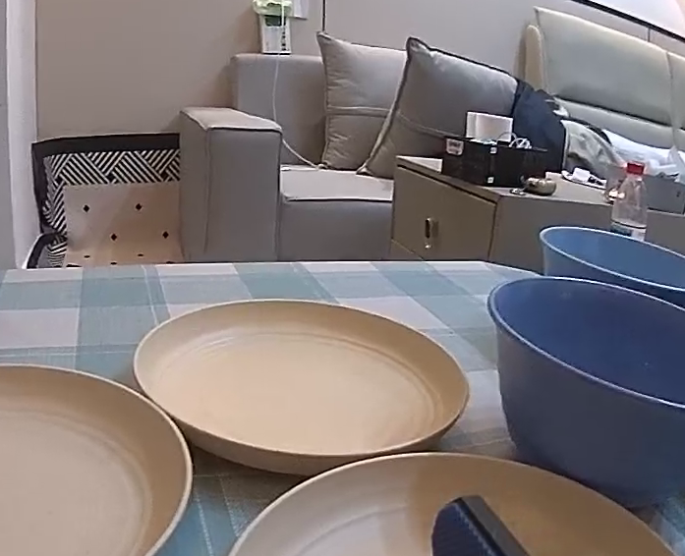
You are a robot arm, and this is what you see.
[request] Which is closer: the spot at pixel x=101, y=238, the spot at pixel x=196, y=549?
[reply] spot at pixel x=196, y=549
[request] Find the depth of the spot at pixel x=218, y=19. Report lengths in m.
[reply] 2.00
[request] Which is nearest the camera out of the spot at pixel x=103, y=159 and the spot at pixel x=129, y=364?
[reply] spot at pixel x=129, y=364
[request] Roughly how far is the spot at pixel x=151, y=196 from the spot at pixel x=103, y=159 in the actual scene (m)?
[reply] 0.23
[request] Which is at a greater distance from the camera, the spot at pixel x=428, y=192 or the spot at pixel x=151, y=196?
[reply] spot at pixel x=151, y=196
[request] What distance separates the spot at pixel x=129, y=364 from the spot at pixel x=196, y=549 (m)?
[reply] 0.18
